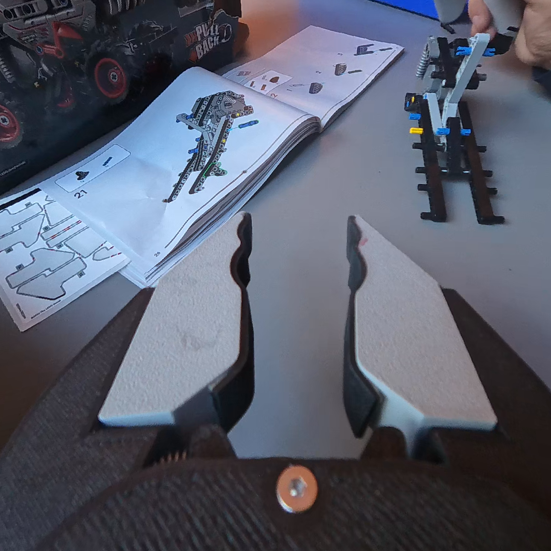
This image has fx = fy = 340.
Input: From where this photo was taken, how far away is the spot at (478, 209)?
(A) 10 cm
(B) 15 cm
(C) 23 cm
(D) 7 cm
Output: (C)
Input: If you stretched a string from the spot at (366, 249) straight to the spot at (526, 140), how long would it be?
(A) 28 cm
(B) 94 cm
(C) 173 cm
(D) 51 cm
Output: (A)
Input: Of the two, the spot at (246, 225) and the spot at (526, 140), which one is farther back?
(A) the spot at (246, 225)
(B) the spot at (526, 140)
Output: (B)
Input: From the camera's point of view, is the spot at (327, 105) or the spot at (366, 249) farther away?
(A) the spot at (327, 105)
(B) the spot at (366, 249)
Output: (A)
